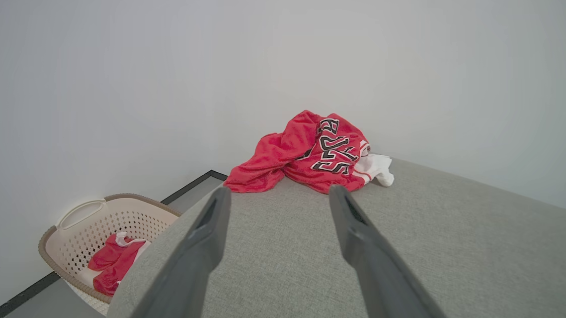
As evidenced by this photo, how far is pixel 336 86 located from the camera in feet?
2.247

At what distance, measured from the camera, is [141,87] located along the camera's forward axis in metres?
0.665

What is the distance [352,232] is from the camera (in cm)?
7.7

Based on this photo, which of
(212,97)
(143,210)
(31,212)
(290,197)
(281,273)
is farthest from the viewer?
(212,97)

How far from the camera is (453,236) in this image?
315 millimetres

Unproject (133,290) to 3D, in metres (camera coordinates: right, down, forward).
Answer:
(-0.136, 0.119, 0.220)

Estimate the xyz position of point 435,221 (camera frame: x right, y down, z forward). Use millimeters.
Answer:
(208, 86, 338)

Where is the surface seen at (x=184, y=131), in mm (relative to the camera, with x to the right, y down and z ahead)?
(-342, -94, 855)

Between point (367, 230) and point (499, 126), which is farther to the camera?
point (499, 126)

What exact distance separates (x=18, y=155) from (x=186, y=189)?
1.743ft

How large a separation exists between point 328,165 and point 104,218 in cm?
59.1

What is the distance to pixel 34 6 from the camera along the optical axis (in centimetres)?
42.2

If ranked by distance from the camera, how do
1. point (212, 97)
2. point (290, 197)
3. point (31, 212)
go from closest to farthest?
point (290, 197), point (31, 212), point (212, 97)

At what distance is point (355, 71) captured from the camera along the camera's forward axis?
65.0 centimetres

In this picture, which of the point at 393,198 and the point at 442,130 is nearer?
the point at 393,198

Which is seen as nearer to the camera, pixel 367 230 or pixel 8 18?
pixel 367 230

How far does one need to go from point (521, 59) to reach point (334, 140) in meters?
0.480

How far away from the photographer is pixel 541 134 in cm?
55.6

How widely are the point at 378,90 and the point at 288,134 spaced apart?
367mm

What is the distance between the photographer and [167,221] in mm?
629

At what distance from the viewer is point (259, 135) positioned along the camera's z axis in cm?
85.8

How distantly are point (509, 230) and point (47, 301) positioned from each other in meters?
0.916

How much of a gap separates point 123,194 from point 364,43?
73.3 cm
